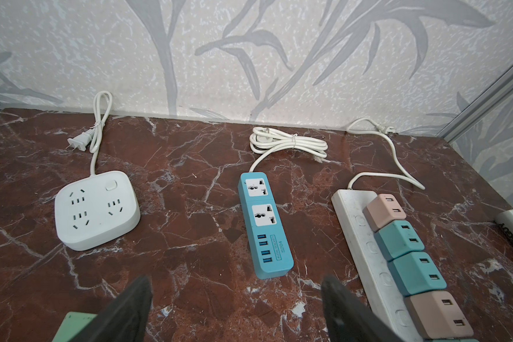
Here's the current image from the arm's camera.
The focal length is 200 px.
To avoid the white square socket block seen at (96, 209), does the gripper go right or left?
Right.
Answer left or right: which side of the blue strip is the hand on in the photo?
Left.
